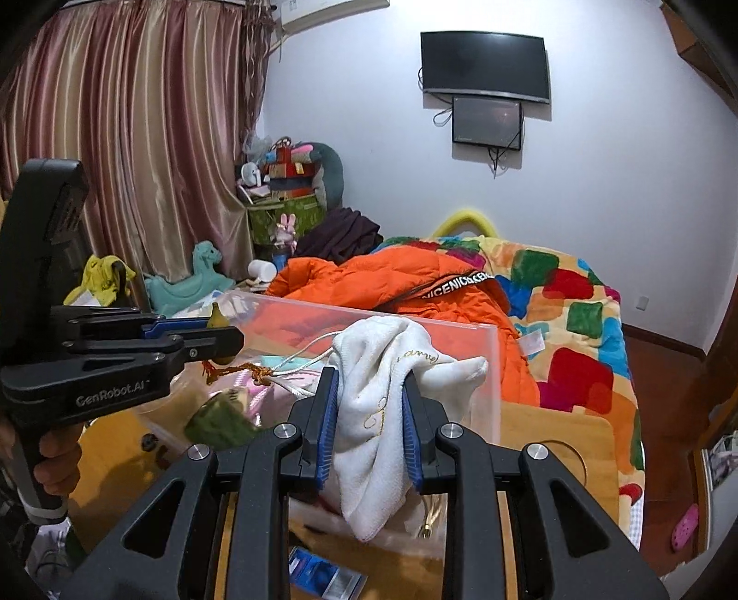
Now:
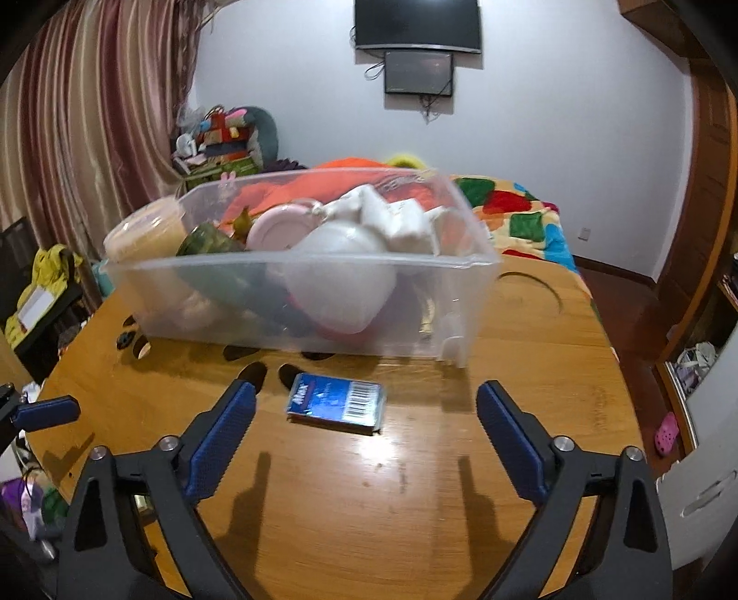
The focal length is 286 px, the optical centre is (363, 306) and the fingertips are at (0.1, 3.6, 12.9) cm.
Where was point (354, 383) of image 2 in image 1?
[339, 570]
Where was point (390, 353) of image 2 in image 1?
[384, 545]
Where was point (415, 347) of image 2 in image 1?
[409, 543]
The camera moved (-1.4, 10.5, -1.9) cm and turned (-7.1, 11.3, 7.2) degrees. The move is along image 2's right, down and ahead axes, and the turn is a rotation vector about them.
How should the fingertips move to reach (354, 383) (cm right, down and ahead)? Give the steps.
In image 1: (339, 570)
Lens distortion: too large to triangulate
Depth by eye ≈ 15.2 cm
Right of the camera = (x - centre x) * depth / focal length = (354 - 363) * 15.2 / 286 = -0.5 cm
Down from the camera = (y - centre y) * depth / focal length = (383 - 306) * 15.2 / 286 = 4.1 cm
From the fingertips = (right, down, depth) - fingertips = (-0.5, 4.1, 15.2) - (0.1, 3.6, 12.9) = (-0.6, 0.5, 2.3) cm
Would the fingertips close on that exact spot? no
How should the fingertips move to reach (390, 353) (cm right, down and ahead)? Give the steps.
In image 1: (384, 545)
Lens distortion: too large to triangulate
Depth by eye ≈ 17.2 cm
Right of the camera = (x - centre x) * depth / focal length = (390 - 363) * 17.2 / 286 = 1.6 cm
Down from the camera = (y - centre y) * depth / focal length = (353 - 306) * 17.2 / 286 = 2.8 cm
From the fingertips = (right, down, depth) - fingertips = (1.6, 2.8, 17.2) - (0.1, 3.6, 12.9) = (1.5, -0.8, 4.3) cm
Would the fingertips close on that exact spot? no
